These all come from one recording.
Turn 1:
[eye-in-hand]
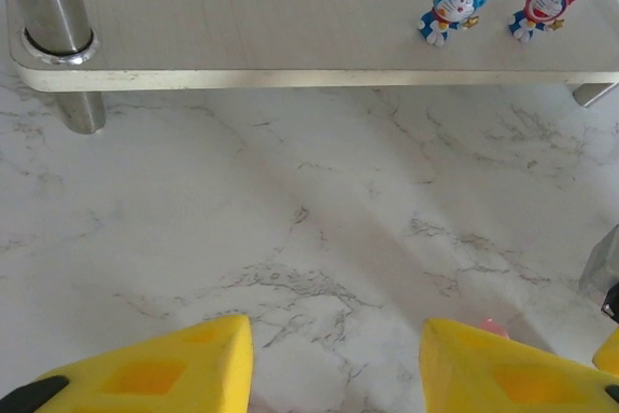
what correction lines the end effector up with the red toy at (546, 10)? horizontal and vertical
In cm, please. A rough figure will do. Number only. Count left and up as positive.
[-15, 5]

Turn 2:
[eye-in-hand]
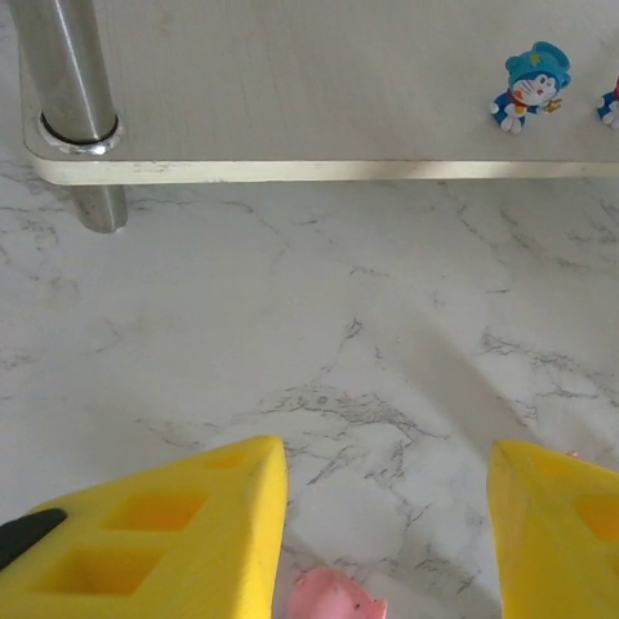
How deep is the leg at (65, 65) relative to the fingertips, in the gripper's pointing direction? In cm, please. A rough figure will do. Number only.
12

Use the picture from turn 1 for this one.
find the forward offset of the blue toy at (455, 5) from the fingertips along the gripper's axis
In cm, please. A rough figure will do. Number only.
22

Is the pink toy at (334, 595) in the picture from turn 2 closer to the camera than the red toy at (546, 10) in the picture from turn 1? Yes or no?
Yes

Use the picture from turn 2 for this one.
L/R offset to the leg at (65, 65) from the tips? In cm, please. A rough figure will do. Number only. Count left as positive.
11

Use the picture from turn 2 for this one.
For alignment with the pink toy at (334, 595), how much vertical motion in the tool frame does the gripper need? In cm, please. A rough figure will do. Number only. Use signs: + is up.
-13

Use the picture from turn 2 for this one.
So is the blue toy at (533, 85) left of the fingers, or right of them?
right

